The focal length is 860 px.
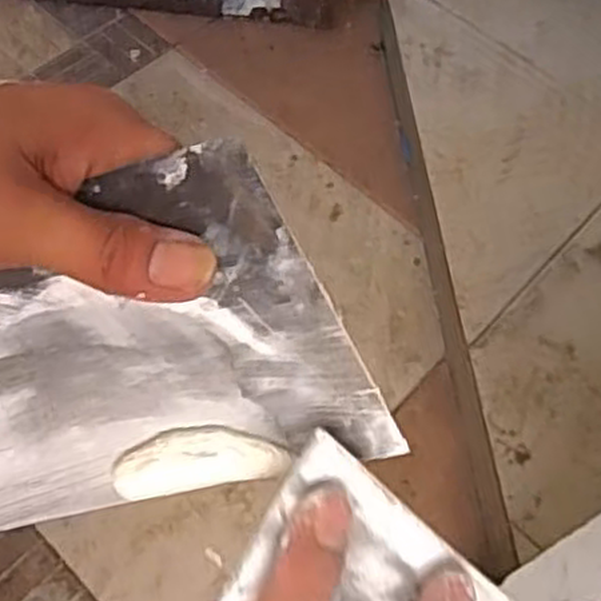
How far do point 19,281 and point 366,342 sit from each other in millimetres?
479

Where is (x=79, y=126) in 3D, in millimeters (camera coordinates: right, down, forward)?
(-62, -48, 231)

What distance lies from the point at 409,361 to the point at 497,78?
1.033 feet

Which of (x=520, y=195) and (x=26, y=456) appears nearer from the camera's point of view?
(x=26, y=456)

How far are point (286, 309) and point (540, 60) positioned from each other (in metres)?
0.714

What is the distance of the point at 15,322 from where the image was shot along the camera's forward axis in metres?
0.257

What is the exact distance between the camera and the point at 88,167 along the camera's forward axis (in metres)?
0.234

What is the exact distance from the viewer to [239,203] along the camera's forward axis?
0.772 ft

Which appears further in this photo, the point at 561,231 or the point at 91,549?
the point at 561,231

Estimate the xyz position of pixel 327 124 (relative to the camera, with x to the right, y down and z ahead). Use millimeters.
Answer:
(26, -167, 808)

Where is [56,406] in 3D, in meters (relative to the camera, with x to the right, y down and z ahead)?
(-0.075, 0.032, 0.262)

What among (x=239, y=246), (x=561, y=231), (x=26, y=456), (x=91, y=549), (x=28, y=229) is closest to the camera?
(x=28, y=229)

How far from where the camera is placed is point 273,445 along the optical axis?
257 mm

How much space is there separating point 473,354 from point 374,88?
28.8 centimetres

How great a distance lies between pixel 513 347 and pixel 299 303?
0.476 m

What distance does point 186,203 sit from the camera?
239mm

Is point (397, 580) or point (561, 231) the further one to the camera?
point (561, 231)

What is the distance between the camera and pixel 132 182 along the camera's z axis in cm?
23.9

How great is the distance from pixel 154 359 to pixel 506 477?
0.438 metres

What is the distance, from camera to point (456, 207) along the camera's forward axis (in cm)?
74.3

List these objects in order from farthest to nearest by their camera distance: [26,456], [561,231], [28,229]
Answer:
[561,231]
[26,456]
[28,229]

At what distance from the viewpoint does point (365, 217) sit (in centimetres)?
77.5

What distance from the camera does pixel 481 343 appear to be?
68.8 cm
